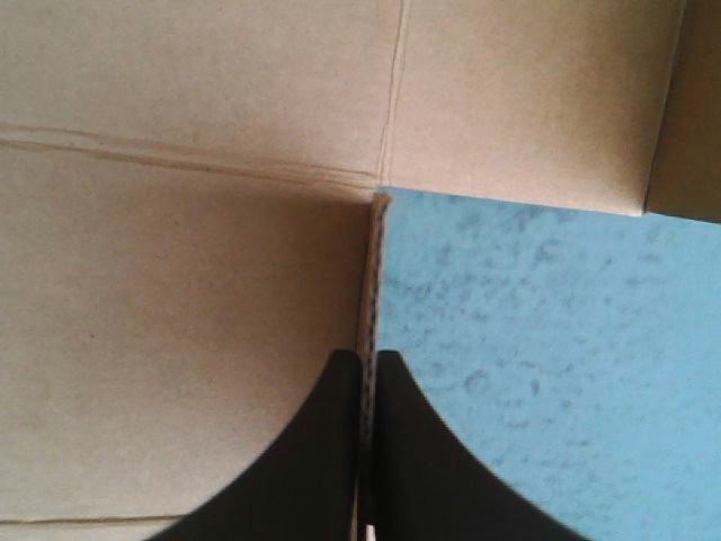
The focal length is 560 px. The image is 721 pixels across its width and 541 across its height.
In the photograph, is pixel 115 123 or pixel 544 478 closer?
pixel 115 123

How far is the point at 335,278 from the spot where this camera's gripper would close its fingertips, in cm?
5.9

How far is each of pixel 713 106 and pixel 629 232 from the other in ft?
0.17

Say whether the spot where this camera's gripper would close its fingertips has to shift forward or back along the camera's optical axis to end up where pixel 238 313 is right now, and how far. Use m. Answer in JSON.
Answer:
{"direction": "forward", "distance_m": 0.047}

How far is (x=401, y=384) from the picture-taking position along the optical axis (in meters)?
0.10

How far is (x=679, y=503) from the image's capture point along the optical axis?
24.8 centimetres

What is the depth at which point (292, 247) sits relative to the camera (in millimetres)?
171

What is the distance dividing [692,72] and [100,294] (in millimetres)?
205

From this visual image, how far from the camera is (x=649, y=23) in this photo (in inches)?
7.72

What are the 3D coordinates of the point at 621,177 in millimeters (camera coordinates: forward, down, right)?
(203, -24, 95)

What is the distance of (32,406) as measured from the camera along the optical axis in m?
0.16

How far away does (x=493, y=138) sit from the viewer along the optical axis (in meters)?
0.19

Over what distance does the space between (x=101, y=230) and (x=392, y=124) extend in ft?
0.30

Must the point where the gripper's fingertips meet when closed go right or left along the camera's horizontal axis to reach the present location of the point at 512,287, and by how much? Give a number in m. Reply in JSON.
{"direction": "right", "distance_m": 0.053}

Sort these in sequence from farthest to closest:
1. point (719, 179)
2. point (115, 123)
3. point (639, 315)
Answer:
point (639, 315) → point (719, 179) → point (115, 123)

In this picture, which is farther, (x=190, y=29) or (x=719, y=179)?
(x=719, y=179)

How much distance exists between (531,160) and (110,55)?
0.13 metres

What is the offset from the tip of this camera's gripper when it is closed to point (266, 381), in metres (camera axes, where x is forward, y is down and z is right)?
(0.054, 0.011, -0.031)

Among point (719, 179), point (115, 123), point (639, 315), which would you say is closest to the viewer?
point (115, 123)

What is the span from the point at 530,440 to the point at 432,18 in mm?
156

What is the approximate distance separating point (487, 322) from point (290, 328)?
0.07m

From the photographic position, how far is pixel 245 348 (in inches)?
6.78

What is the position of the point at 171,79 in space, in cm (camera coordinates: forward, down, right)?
(15.3, -4.5, -5.1)

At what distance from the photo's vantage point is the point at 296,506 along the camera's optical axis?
0.07m

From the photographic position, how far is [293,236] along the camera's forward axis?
17.1 cm

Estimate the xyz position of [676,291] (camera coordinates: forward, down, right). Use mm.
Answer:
(223, 19, 126)

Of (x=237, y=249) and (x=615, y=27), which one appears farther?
(x=615, y=27)
